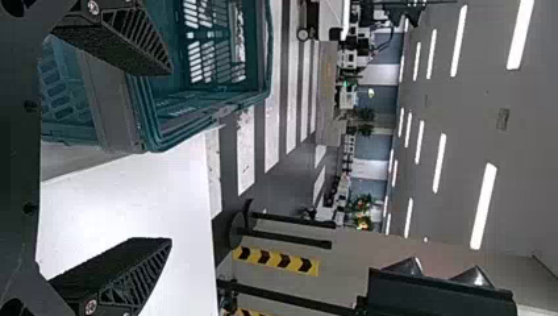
How far apart, point to point, are point (320, 125) and the basket at (178, 125)?
6.7 m
Point (294, 158) is how far from the camera?
4.7 m
Which is nearest the camera out of point (320, 125) and the basket at (178, 125)?
The basket at (178, 125)
